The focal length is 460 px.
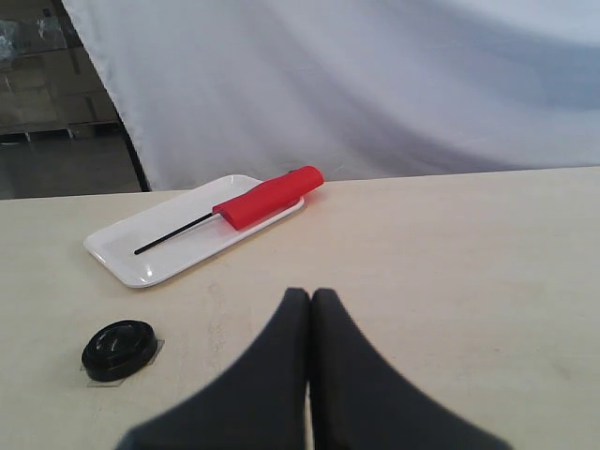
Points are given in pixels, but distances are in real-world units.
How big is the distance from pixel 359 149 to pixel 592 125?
535 mm

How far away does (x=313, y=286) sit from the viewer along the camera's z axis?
0.472m

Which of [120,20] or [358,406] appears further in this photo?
[120,20]

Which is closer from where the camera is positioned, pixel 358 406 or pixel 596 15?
pixel 358 406

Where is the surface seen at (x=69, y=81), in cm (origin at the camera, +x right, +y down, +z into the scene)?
(-178.1, -97.8, 362.7)

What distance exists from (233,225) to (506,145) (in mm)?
805

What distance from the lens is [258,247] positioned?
0.556 metres

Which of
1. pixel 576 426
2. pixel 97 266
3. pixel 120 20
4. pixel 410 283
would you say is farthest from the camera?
pixel 120 20

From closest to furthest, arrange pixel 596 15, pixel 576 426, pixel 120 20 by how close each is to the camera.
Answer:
pixel 576 426 < pixel 596 15 < pixel 120 20

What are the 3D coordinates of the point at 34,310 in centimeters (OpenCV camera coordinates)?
(-28.8, 11.3, 50.8)

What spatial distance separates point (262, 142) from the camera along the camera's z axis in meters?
1.214

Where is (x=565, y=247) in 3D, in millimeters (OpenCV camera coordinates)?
(267, 41, 467)

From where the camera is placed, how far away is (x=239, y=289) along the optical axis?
1.593 ft

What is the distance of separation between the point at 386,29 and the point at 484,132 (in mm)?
338

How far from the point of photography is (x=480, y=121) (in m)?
1.108

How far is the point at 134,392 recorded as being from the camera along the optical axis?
381 mm

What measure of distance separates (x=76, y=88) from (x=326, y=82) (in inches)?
124.70

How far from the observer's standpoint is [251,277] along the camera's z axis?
0.502 m

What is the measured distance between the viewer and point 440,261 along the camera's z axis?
47.9 cm

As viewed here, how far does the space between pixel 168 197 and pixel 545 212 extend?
1.732 feet

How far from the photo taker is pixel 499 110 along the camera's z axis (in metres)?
1.093

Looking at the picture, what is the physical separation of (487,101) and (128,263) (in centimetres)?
89.2

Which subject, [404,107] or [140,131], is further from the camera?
[140,131]
